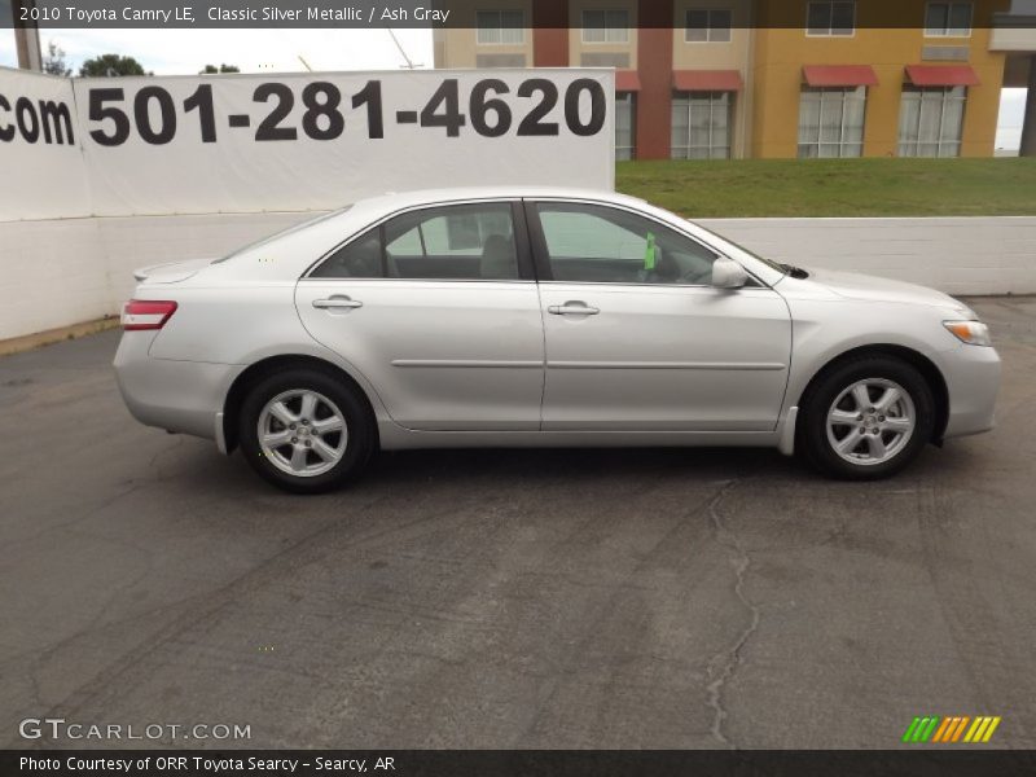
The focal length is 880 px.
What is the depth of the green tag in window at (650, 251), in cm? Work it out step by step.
Endpoints: (650, 232), (649, 270)
Physical size ≈ 20.4 cm
Size in the image = sqrt((650 - 649)^2 + (270 - 232)^2) = 38 px
Distance from the camera = focal length * physical size / size in the image = 880 * 20.4 / 38 = 472.4 cm
